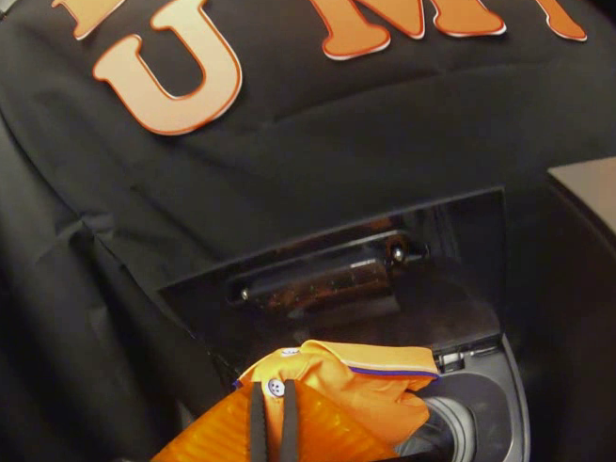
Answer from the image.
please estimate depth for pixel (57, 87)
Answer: Close to 522 millimeters.
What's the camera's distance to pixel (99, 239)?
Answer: The camera is 686 millimeters from pixel (99, 239).
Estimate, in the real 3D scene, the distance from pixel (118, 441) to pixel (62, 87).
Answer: They're about 1073 millimeters apart.
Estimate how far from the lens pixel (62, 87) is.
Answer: Close to 524 millimeters.
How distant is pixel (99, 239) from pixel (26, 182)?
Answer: approx 295 millimeters
